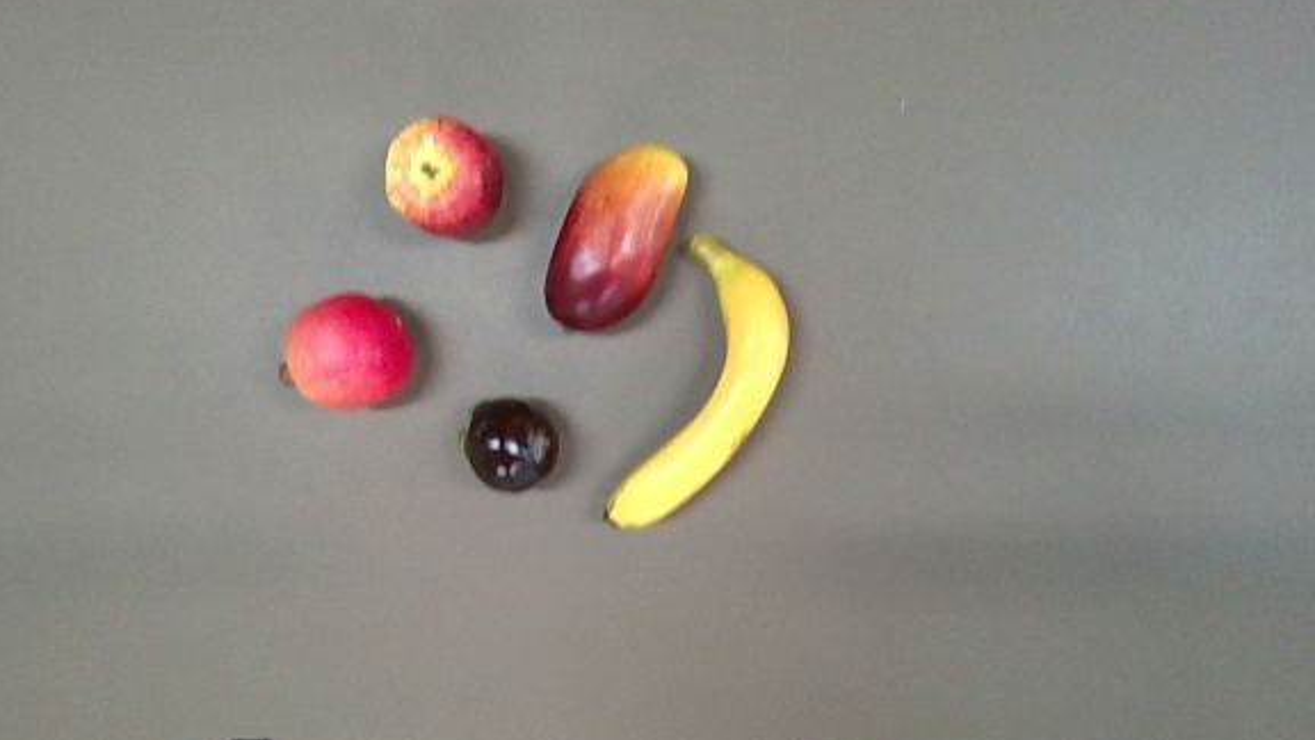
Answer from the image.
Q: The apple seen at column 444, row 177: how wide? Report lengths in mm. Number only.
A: 70
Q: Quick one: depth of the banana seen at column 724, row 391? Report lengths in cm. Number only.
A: 53.8
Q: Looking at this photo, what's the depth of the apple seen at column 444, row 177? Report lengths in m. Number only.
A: 0.522
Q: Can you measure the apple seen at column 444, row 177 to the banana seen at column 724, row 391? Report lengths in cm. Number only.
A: 21.0
